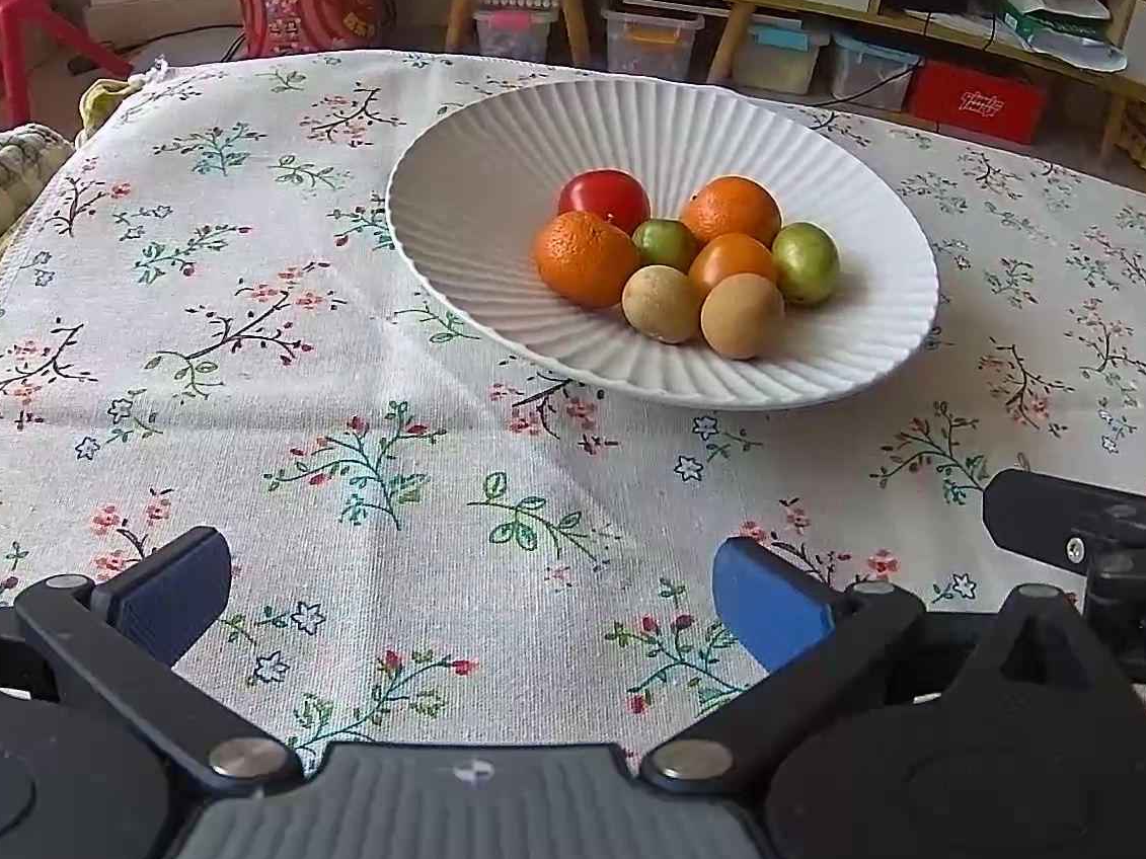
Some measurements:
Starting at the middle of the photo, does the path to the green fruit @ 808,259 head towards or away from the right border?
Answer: towards
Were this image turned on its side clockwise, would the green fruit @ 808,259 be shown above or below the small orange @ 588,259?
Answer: below
